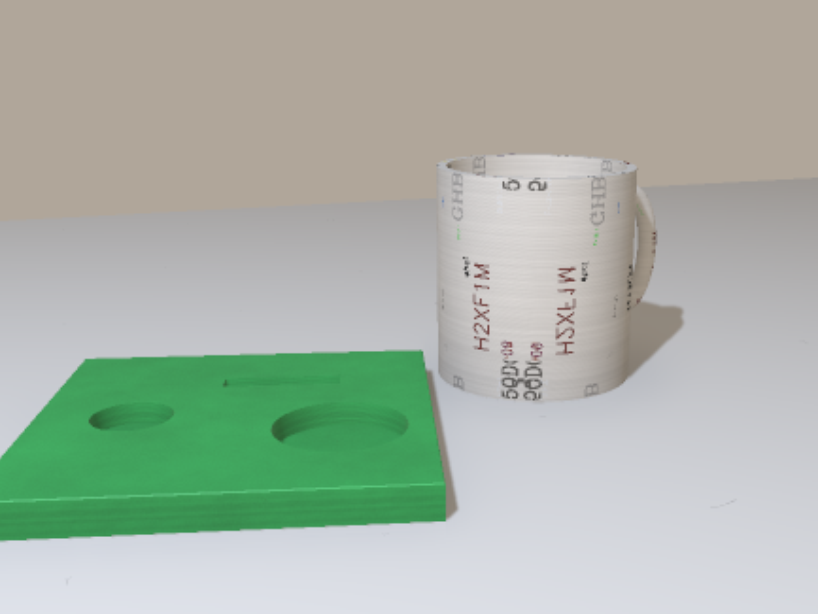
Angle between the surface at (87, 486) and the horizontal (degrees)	0 deg
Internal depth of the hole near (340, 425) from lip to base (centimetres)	1.0 centimeters
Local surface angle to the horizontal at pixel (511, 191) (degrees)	90 deg
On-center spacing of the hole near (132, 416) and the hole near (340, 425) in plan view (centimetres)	8.7 centimeters
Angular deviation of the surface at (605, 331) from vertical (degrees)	1 deg
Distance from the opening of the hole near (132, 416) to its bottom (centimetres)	0.9 centimeters
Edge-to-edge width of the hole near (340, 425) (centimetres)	5.5 centimeters
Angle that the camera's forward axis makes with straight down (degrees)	75 deg
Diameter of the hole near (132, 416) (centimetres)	3.3 centimeters
